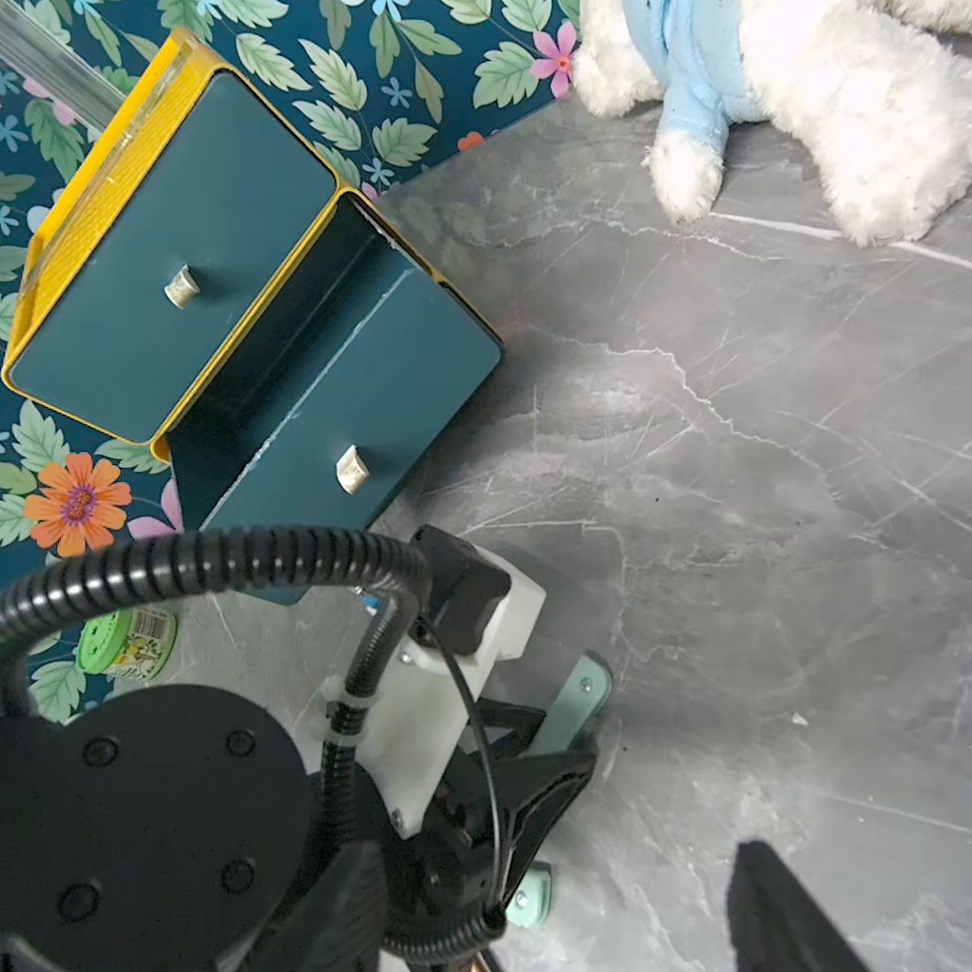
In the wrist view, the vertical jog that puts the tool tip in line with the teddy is 5.5 in up.
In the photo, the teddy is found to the right of the gripper.
